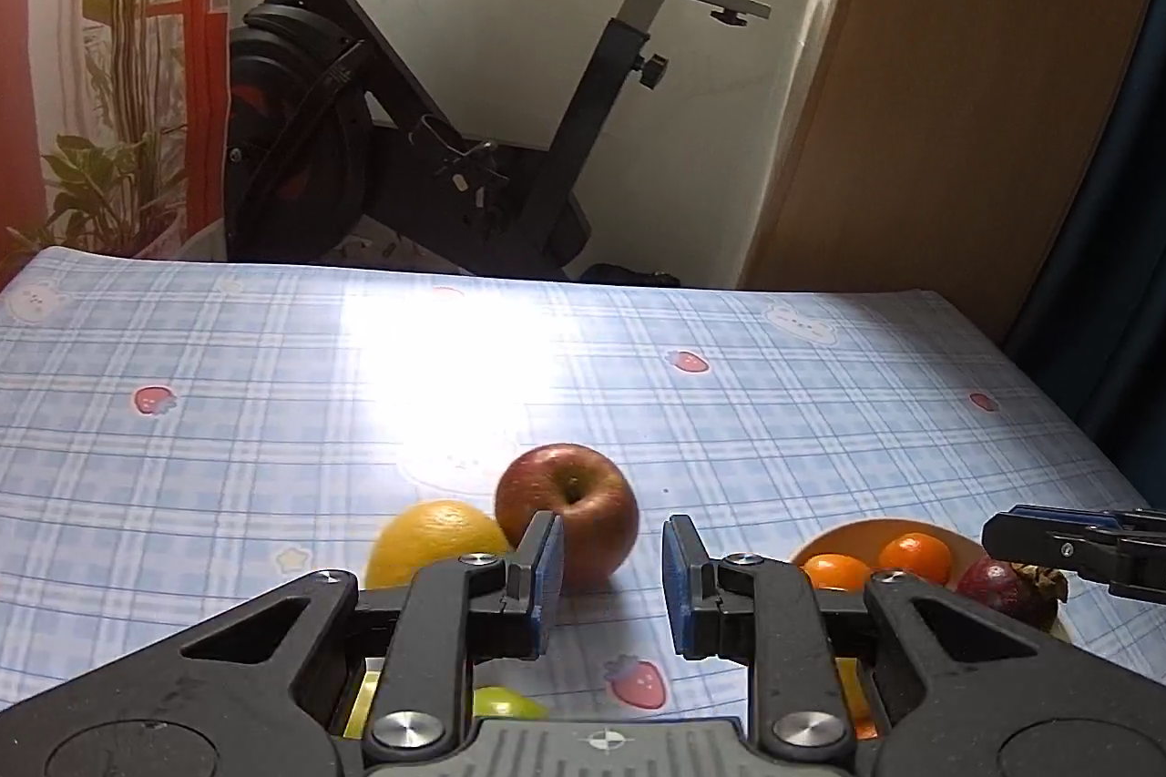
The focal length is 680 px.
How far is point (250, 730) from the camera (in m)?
0.05
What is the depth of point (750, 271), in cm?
71.5
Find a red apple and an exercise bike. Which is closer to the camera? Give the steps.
Red apple: at (578, 484), depth ≈ 27.9 cm
Exercise bike: at (311, 163), depth ≈ 105.7 cm
Comparison: 27.9 < 105.7
Answer: red apple
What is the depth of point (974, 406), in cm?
49.8
